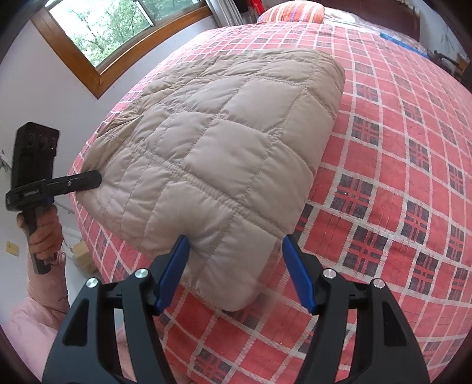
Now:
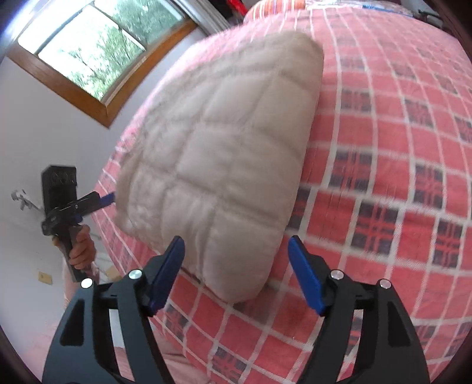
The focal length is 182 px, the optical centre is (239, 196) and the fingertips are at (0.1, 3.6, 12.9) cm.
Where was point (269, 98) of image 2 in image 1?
[298, 112]
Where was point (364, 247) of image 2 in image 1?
[354, 267]
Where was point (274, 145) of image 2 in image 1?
[297, 160]
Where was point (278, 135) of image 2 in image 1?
[300, 151]
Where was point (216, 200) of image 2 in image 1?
[235, 205]
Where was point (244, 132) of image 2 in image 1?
[273, 140]
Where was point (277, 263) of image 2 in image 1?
[272, 272]
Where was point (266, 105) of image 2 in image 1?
[294, 118]
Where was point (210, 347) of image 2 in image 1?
[194, 348]
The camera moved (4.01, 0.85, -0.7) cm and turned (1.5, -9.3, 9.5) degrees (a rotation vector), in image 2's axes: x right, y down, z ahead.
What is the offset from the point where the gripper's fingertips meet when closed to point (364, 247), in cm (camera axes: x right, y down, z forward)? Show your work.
Same point in image 1: (354, 267)
Lens distortion: too large to triangulate
Estimated depth ≈ 14.0 cm
Right of the camera ≈ 12.1 cm
Down from the camera ≈ 5.0 cm
From the fingertips = (right, down, depth) − fingertips = (12.1, 5.0, 14.0) − (0.1, 3.6, 12.9) = (12.0, 1.4, 1.1) cm
If I closed now, would that point be between the fingertips? no
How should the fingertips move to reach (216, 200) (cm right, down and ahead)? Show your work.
Same point in image 1: (235, 205)
Lens distortion: small
With the camera's turn undone = (235, 205) rotated by (-1.5, 9.3, -9.5) degrees = (267, 208)
Disparity in x = 267 − 216 = 51 px
Pixels from centre = 267 − 239 = 28 px
Depth = (focal length × move right − pixels from centre × move ahead) / disparity = (182 × 4.01 − 28 × (-0.7)) / 51 = (729.82 − (-19.6)) / 51 = 749.42 / 51 = 14.7 cm
Right of the camera = (x − centre x) × depth / focal length = (216 − 239) × 14.7 / 182 = -1.9 cm
Down from the camera = (y − centre y) × depth / focal length = (200 − 196) × 14.7 / 182 = 0.3 cm
From the fingertips = (right, down, depth) − fingertips = (-1.9, 0.3, 14.7) − (0.1, 3.6, 12.9) = (-2.0, -3.3, 1.8) cm
If I closed now, would that point be between the fingertips? no
